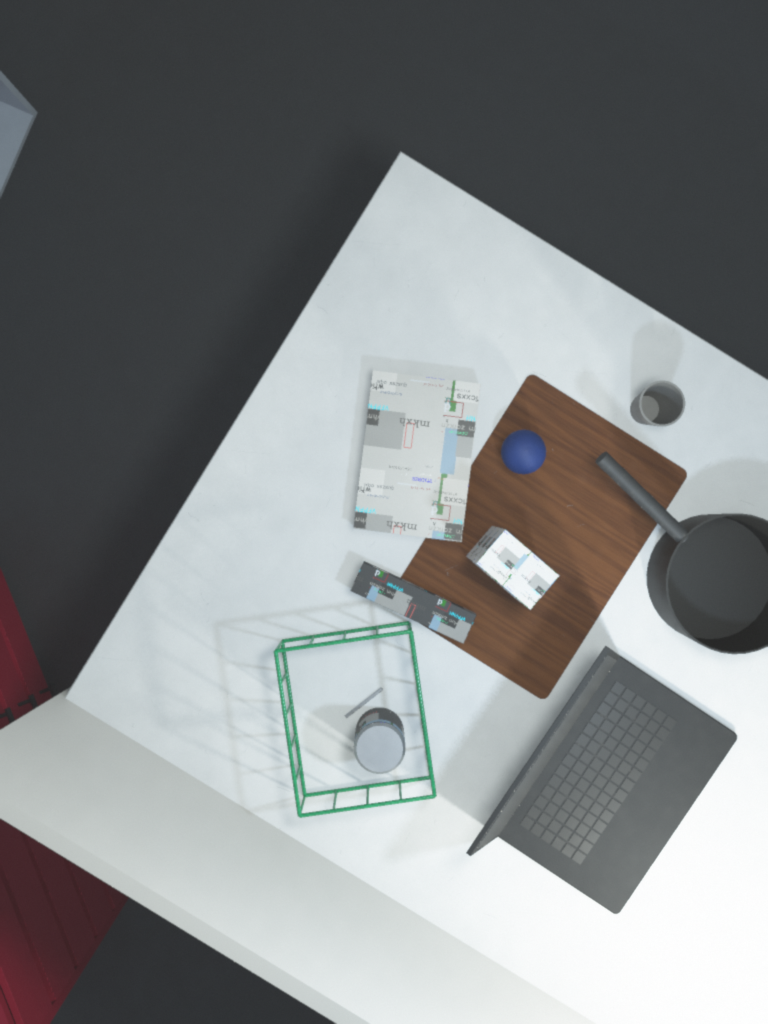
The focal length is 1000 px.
From where the picture was taken, the spot at (582, 751) is about 1.51 m away.
The photo places the can near (379, 740) at a depth of 1.41 m.
Seen from the camera, the laptop near (610, 781) lies at a depth of 1.51 m.
The z-distance from the camera to the spot at (585, 773) is 1.51 m.
Measured from the camera, the spot at (9, 103) sits behind the pot near (706, 572) by 0.63 m.
The box near (413, 602) lies at roughly 1.48 m from the camera.
